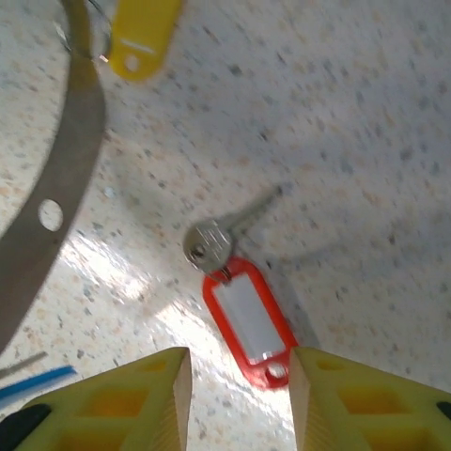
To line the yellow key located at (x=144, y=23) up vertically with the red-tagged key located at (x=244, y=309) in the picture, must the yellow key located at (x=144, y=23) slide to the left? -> no
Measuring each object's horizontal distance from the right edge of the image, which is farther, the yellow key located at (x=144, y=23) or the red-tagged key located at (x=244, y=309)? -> the yellow key
